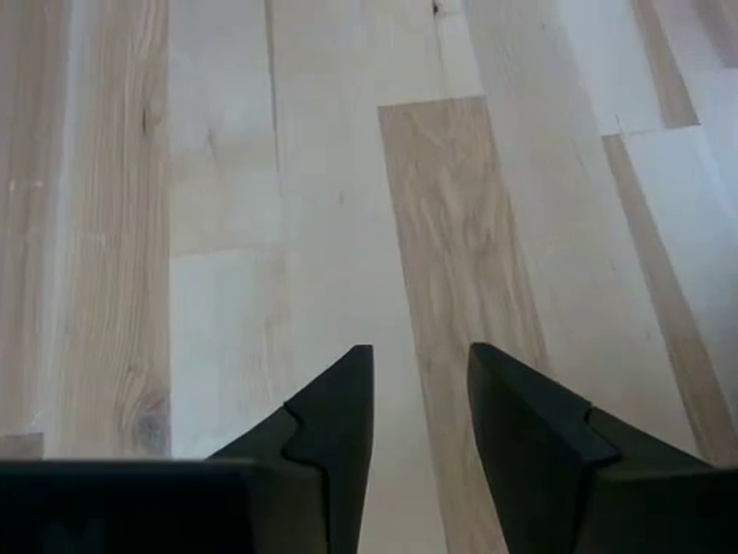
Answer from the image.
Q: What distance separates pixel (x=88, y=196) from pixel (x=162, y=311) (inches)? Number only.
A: 2.3
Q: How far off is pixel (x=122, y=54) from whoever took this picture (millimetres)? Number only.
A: 222
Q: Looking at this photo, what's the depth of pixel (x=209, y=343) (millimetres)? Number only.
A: 181
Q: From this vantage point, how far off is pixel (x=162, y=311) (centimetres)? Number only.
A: 18.5
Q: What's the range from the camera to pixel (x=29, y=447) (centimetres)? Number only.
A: 17.0
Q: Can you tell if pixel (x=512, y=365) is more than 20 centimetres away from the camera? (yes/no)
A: No
